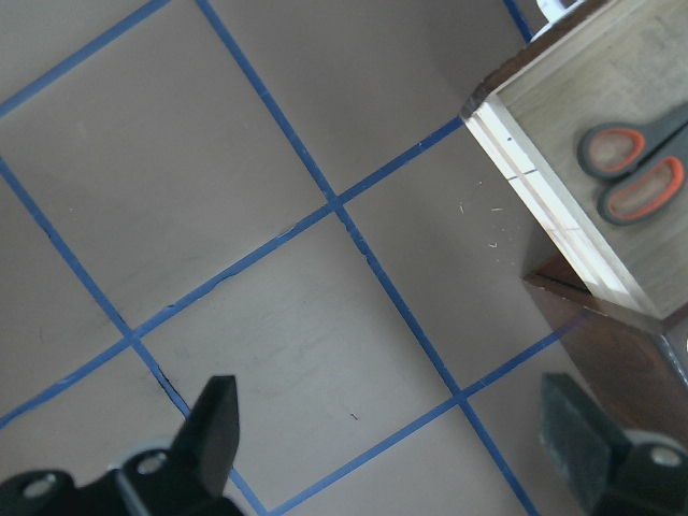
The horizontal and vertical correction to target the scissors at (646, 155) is 19.7 cm right and 6.8 cm up.
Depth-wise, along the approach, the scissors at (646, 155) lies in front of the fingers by 23.0 cm.
